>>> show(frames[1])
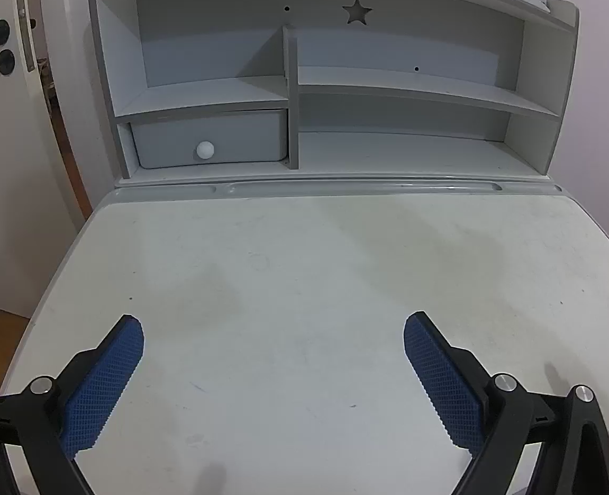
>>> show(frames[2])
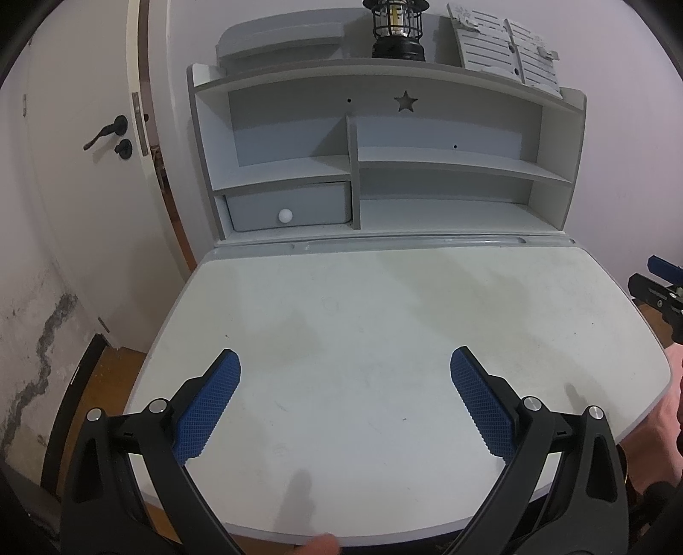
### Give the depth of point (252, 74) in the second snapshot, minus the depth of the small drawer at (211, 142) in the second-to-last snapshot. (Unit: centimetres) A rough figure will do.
-13cm.

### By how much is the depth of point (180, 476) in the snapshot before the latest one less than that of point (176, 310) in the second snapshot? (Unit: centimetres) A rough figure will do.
15cm.

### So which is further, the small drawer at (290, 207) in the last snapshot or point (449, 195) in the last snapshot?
Point (449, 195) in the last snapshot.

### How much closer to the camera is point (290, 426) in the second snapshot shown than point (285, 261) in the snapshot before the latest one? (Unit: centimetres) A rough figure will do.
12cm.

